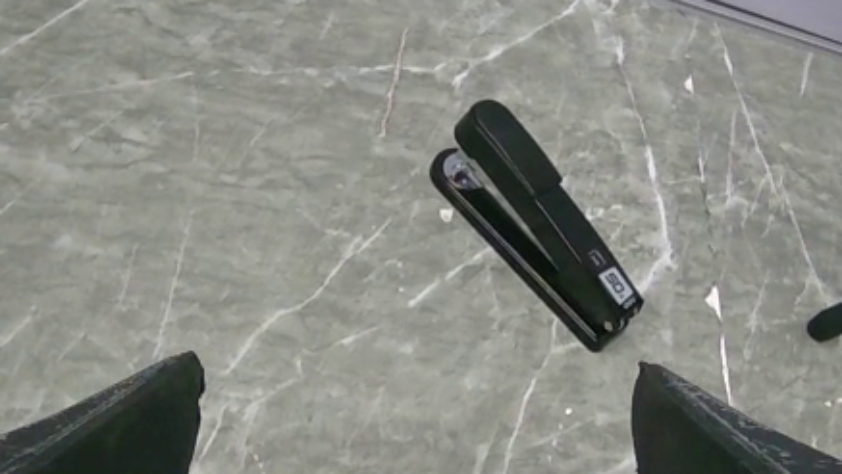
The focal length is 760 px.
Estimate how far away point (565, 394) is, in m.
0.409
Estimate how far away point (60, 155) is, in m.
0.402
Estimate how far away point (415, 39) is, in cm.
52.2
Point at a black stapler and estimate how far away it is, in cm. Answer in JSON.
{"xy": [565, 259], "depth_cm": 41.4}
